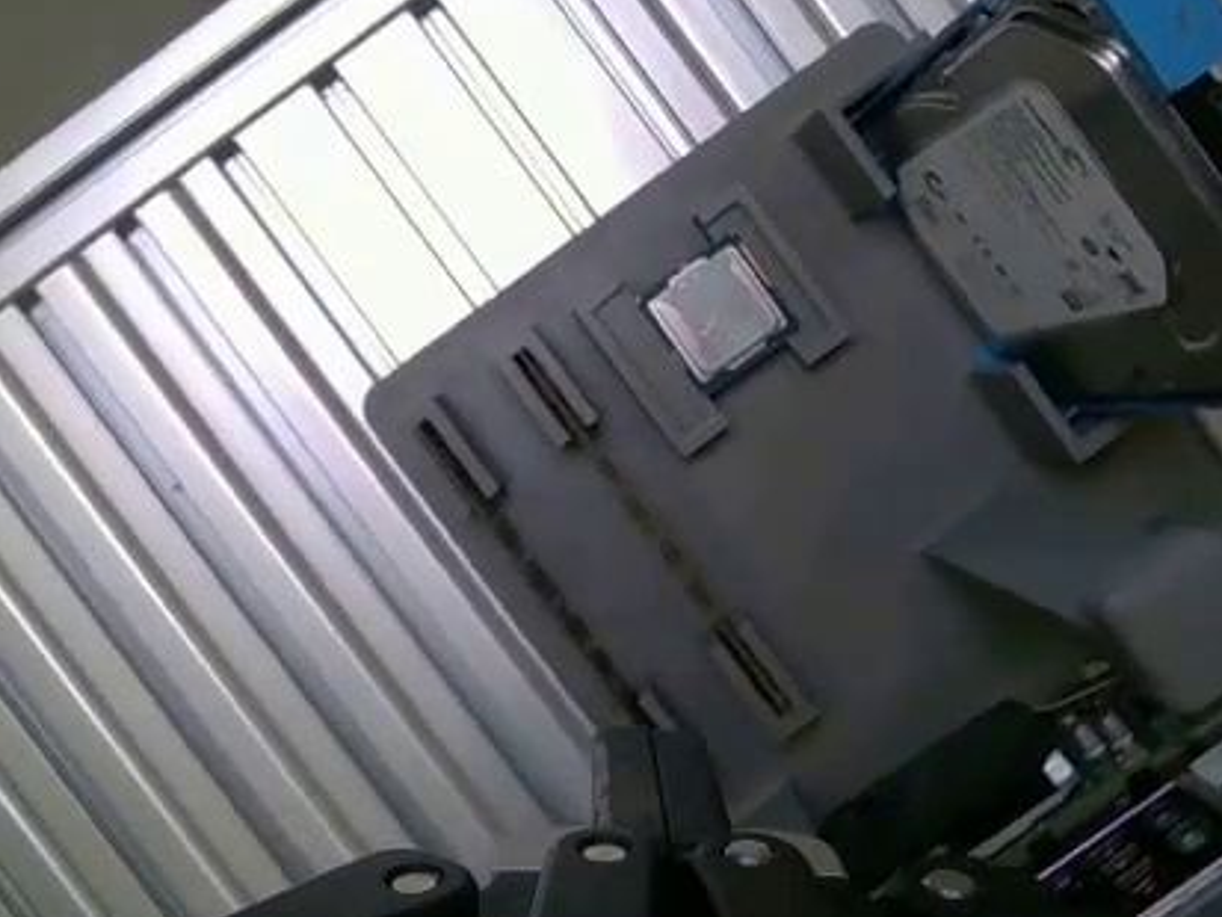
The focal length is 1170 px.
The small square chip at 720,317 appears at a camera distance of 35 centimeters.
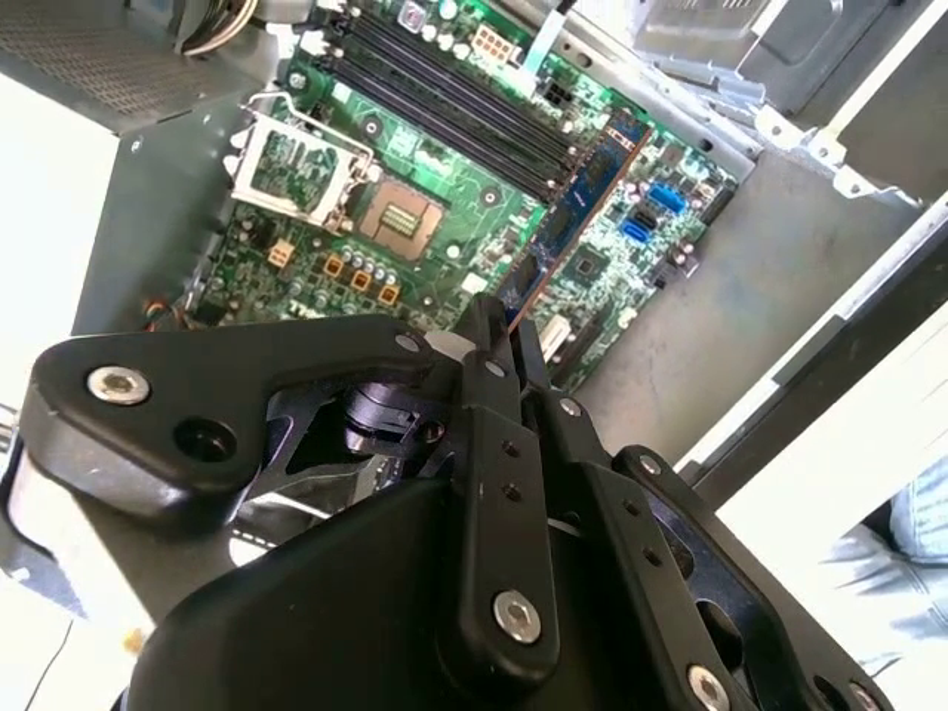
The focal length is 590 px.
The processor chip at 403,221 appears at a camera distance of 34 centimeters.
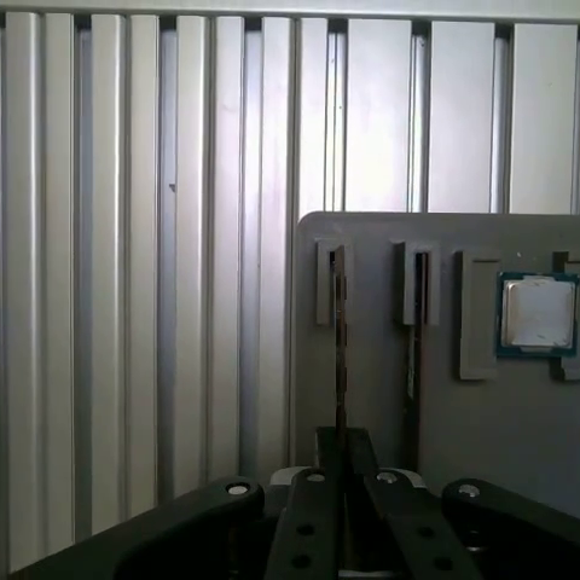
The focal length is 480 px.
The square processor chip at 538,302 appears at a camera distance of 21 centimeters.
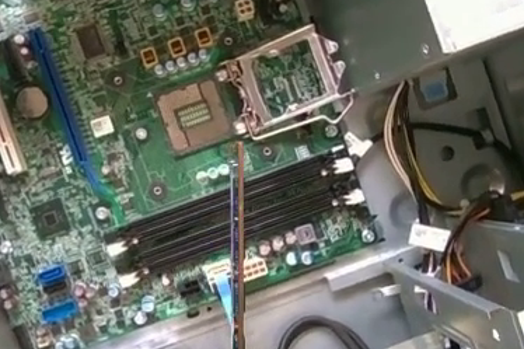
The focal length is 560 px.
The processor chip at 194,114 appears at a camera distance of 35 centimeters.
